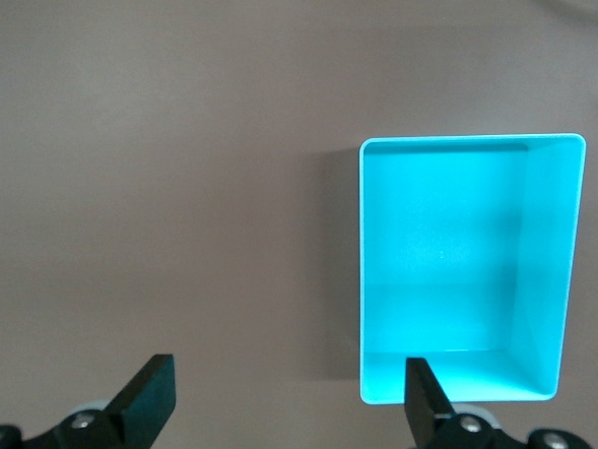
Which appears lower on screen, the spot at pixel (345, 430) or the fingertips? the spot at pixel (345, 430)
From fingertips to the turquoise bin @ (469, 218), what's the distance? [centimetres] 43.0 centimetres
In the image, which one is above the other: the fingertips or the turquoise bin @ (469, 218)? the turquoise bin @ (469, 218)
